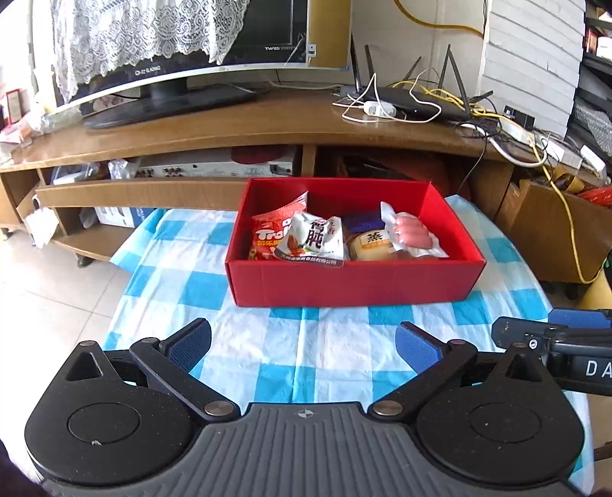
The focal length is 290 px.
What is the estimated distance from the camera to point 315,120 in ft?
1.42

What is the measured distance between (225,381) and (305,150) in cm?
35.5

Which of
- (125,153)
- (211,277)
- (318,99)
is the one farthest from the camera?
(318,99)

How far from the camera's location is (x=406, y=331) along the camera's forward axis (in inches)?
4.96

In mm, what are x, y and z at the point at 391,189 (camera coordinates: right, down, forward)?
(132, -105, 421)

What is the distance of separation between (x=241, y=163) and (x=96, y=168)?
1.210ft

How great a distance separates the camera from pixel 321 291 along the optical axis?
30.0 centimetres

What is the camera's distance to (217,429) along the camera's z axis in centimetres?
5.2

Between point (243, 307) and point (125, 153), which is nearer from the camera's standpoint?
point (243, 307)

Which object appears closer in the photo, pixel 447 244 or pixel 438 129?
pixel 447 244

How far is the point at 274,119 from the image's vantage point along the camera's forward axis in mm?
440

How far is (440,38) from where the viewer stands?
556 mm

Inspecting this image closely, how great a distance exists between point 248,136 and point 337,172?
179 mm

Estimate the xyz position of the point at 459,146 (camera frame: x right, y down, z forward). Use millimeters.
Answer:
(256, -185, 400)

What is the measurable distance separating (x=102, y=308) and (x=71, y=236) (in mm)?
244

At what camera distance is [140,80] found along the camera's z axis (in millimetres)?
508

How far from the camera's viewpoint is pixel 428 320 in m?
0.31

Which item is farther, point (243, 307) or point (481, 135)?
point (481, 135)

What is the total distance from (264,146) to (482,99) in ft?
1.89

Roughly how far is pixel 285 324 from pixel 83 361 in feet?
0.79

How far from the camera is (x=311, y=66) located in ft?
1.64

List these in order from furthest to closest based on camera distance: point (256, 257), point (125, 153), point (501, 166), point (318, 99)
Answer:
point (318, 99) > point (501, 166) > point (125, 153) > point (256, 257)

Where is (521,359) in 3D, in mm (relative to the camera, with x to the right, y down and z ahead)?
(75, 35, 74)
